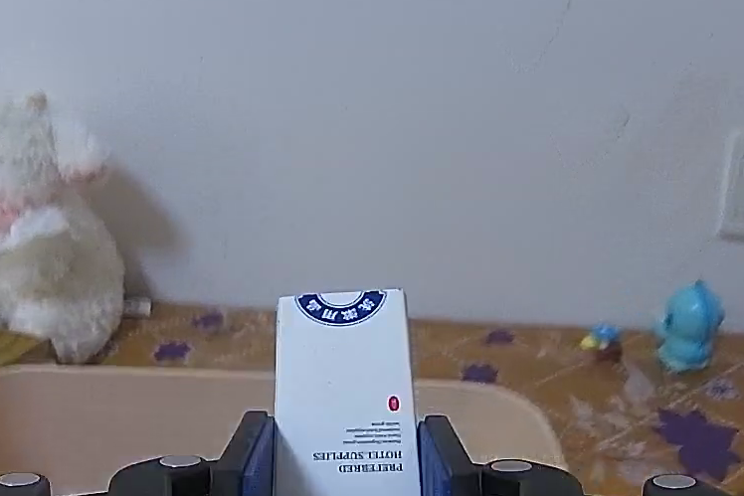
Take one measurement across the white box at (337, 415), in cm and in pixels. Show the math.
True size ~ 2.7 cm
Endpoints: (274, 418), (416, 413)
Apparent size = sqrt((416 - 274)**2 + (418 - 413)**2) = 142 px
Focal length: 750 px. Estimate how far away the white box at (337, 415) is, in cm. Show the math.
Distance = focal length * true size / apparent size = 750 * 2.7 / 142 = 14.3 cm
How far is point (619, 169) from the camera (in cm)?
54.6
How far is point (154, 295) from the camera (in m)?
0.676
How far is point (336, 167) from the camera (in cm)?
59.1
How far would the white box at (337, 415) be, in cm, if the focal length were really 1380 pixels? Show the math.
Distance = focal length * true size / apparent size = 1380 * 2.7 / 142 = 26.2 cm
